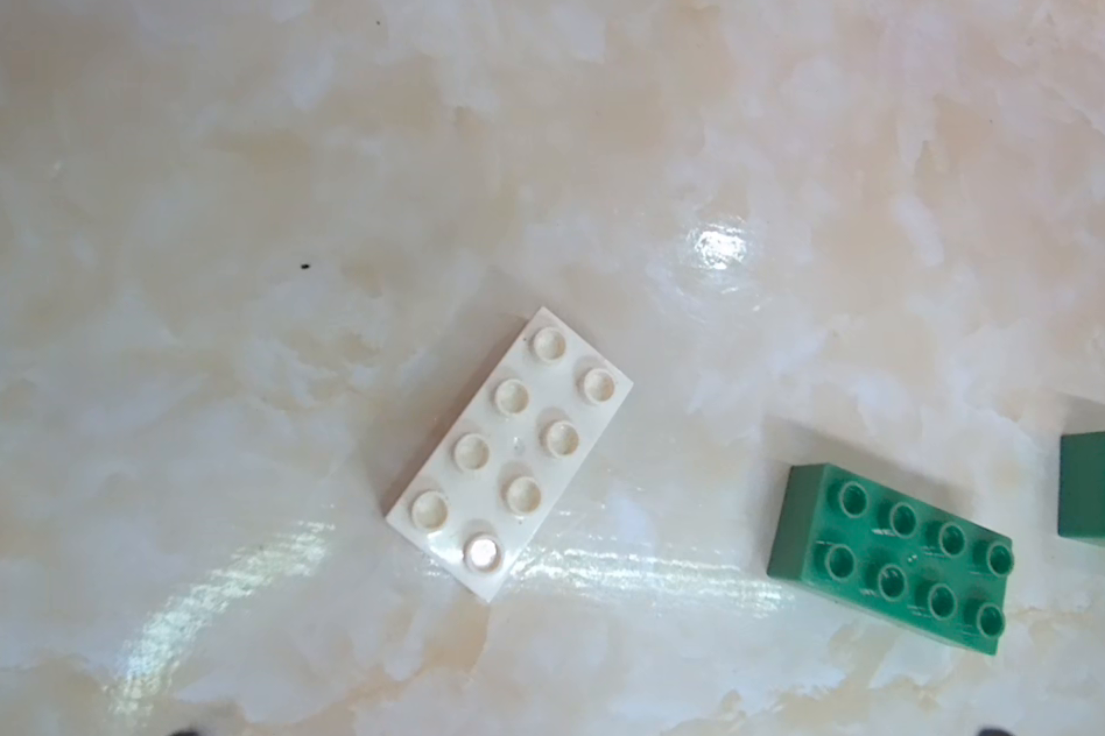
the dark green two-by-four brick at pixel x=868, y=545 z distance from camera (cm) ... 21.7
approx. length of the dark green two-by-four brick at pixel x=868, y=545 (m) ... 0.067
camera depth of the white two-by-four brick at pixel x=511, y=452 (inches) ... 7.7
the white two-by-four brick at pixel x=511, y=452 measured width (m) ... 0.031
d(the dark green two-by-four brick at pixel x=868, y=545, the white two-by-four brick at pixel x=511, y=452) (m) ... 0.103
